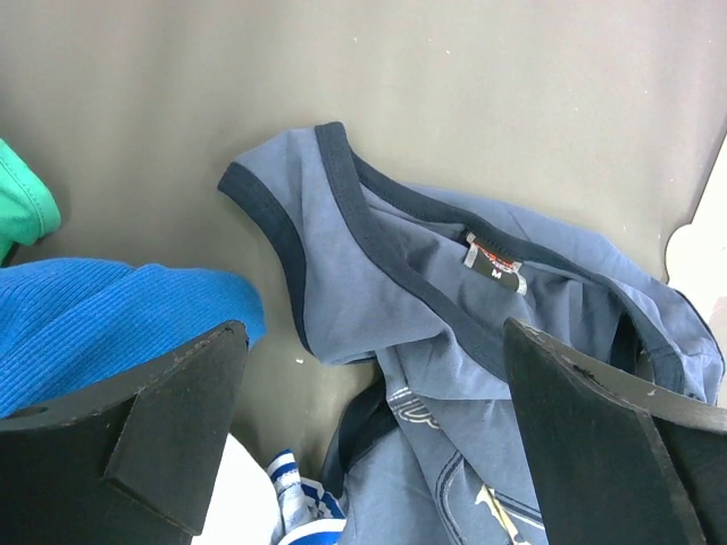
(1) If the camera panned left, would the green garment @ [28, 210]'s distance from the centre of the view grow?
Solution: no
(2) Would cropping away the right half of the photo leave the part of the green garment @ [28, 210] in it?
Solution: yes
